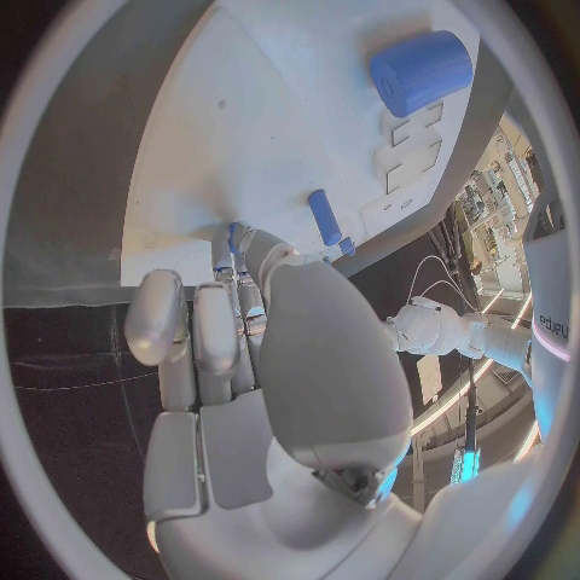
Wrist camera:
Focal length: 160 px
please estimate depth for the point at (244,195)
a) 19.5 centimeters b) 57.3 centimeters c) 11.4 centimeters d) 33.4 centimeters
c) 11.4 centimeters

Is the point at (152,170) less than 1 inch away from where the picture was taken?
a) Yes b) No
b) No

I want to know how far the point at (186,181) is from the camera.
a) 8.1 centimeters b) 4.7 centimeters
a) 8.1 centimeters

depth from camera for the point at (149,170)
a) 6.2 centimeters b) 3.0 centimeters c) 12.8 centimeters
a) 6.2 centimeters

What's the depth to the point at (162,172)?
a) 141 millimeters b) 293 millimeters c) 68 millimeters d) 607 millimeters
c) 68 millimeters

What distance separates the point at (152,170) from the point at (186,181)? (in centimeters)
2.2 centimeters

